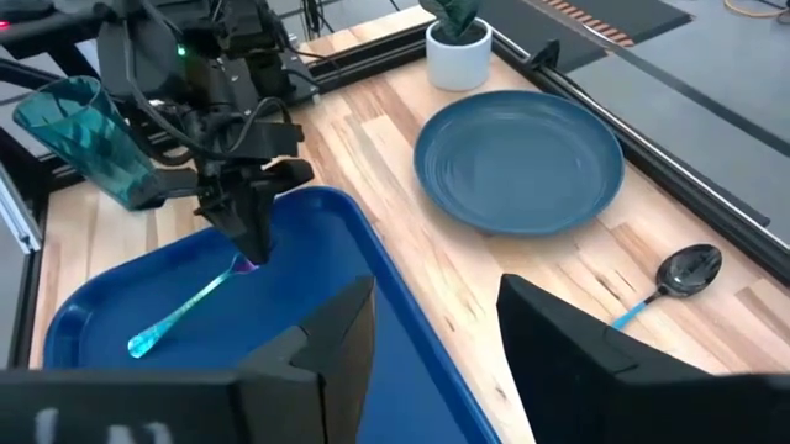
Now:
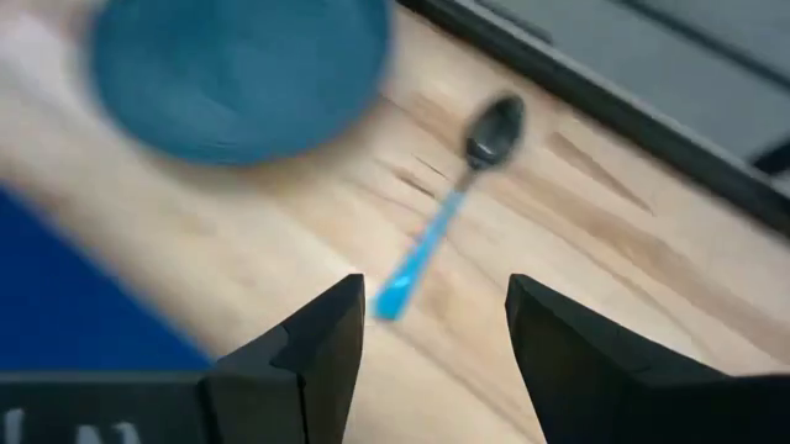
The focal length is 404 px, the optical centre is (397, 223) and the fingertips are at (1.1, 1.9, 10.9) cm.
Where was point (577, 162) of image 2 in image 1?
[761, 314]
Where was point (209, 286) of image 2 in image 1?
[442, 299]
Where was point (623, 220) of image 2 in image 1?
out of view
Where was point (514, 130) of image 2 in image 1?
[708, 276]
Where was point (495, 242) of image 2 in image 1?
[657, 341]
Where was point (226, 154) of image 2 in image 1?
[477, 222]
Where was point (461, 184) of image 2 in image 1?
[647, 300]
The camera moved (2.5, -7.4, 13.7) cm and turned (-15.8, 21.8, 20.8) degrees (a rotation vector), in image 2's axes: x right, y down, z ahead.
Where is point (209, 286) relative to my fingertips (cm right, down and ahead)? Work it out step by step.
In image 1: (442, 299)
Lens distortion: small
Corrected for the turn = (442, 299) rotated by (15.8, -21.8, -20.8) degrees = (292, 195)
Parallax in y = 195 - 286 = -91 px
Pixels from centre = 195 - 223 = -28 px
Depth = (focal length * move down - pixels from centre * move ahead) / parallax = (404 * (-7.4) - (-28) * 13.7) / (-91) = (-2989.6 - (-383.6)) / (-91) = -2606 / (-91) = 28.6 cm
Right of the camera = (x - centre x) * depth / focal length = (209 - 397) * 28.6 / 404 = -13.3 cm
Down from the camera = (y - centre y) * depth / focal length = (286 - 223) * 28.6 / 404 = 4.5 cm
From the fingertips = (right, down, depth) - fingertips = (-13.3, 4.5, 28.6) - (1.1, 1.9, 10.9) = (-14.4, 2.6, 17.7) cm
Between the fingers? no
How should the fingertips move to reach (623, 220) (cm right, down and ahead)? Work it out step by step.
In image 1: out of view, so can't triangulate
Estimated depth: about 30.9 cm
Right of the camera: about 17.5 cm
Down from the camera: about -0.3 cm
From the fingertips = (right, down, depth) - fingertips = (17.5, -0.3, 30.9) - (1.1, 1.9, 10.9) = (16.4, -2.2, 20.0) cm
Between the fingers? no
